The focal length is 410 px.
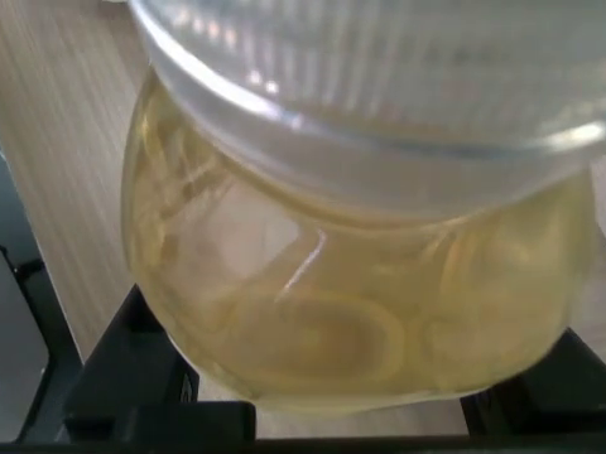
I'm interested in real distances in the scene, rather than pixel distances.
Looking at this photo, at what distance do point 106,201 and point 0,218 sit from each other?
0.75m

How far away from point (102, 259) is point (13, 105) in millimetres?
167

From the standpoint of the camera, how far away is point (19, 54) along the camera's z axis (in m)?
0.38

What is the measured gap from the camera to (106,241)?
362 millimetres

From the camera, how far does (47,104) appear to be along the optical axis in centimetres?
37.7

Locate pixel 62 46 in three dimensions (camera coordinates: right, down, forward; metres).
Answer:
(-0.245, -0.185, 0.404)

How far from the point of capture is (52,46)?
39.9 cm

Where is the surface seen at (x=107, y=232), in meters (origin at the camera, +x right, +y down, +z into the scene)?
(-0.177, 0.005, 0.365)

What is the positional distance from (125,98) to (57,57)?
0.07m

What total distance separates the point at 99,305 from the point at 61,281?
3.7 centimetres

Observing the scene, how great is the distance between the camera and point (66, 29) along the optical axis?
0.41 meters

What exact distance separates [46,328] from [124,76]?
2.281 feet

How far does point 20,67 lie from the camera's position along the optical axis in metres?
0.38

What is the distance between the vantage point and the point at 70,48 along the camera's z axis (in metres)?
0.41

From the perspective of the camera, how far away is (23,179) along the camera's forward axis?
1.125 ft

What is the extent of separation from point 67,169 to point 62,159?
11mm

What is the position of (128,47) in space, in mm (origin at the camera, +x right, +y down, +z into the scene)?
(-192, -198, 441)

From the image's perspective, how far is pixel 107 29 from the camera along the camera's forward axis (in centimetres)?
43.7
